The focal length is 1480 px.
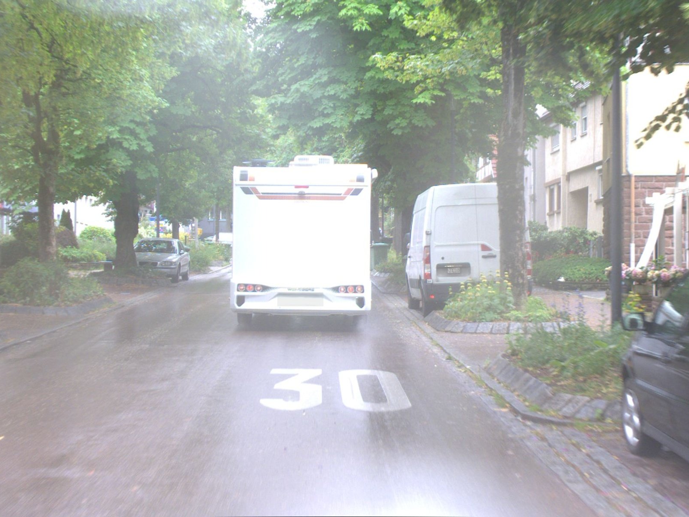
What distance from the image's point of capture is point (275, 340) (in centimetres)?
2290

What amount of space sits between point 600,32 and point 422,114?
25.0 metres

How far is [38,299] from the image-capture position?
2779 cm

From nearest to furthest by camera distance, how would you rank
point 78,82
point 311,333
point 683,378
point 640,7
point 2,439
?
point 683,378, point 640,7, point 2,439, point 311,333, point 78,82

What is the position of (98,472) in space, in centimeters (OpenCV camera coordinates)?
(-159, 137, 952)

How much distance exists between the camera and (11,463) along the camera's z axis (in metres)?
9.82

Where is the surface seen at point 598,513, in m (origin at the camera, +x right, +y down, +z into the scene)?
(1.40, 1.40, 8.15)

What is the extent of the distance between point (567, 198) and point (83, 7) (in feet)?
141

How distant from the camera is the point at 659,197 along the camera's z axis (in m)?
31.2

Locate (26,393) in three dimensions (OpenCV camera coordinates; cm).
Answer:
(-306, 129, 1415)

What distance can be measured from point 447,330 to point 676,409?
16.0 meters

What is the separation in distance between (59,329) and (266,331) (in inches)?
132

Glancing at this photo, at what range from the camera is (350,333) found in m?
23.0

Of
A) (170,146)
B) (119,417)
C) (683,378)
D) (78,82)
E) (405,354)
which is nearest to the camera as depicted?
(683,378)

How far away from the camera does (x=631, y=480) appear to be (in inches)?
373

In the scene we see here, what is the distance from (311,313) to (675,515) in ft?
49.3

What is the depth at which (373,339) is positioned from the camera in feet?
71.3

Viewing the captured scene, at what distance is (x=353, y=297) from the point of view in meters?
22.9

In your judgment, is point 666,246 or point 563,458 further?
point 666,246

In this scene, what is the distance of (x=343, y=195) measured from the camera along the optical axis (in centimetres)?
2298

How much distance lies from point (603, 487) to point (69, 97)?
878 inches

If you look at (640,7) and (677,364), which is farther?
(640,7)

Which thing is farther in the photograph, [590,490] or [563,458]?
[563,458]
